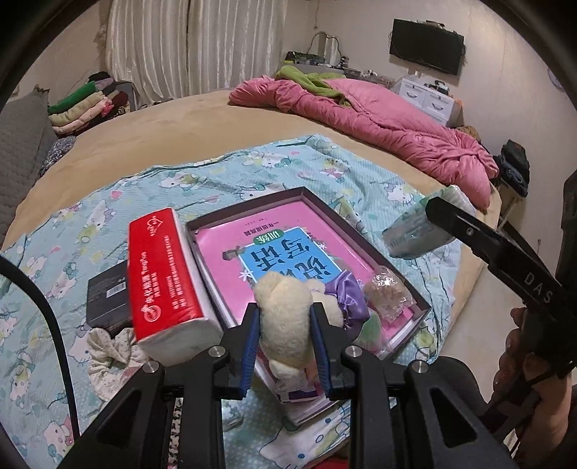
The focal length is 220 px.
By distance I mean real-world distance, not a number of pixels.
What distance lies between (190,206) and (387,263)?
1.185ft

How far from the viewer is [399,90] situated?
149.4 centimetres

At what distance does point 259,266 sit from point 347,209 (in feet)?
0.641

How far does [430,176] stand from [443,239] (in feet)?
2.064

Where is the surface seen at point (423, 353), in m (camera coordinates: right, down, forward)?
(0.183, 0.135, 0.232)

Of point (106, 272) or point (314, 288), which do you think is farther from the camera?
point (106, 272)

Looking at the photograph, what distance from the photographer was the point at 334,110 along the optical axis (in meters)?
0.726

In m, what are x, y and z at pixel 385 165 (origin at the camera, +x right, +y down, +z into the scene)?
(0.298, -0.262, 0.584)

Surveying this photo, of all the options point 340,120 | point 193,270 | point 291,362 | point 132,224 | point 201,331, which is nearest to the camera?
point 291,362

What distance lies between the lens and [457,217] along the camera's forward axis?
0.354 ft

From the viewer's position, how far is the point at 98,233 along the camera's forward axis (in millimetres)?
329

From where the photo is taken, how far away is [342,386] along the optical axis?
0.204ft

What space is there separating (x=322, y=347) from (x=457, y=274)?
1.326 ft

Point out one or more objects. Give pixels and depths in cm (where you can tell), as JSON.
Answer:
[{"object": "blue cartoon-print sheet", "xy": [202, 180], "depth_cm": 44.3}, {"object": "black box", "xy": [106, 299], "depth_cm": 18.6}, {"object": "shallow dark tray", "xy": [420, 299], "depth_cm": 25.7}, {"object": "clear crinkled bag", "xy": [388, 296]}, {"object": "tan bed", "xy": [180, 123], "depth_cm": 75.6}, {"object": "pink quilt", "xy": [379, 123], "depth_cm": 65.7}]

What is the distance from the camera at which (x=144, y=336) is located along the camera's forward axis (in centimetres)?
14.8

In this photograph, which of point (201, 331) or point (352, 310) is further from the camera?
point (201, 331)

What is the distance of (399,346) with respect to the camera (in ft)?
0.724

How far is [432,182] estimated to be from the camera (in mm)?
558
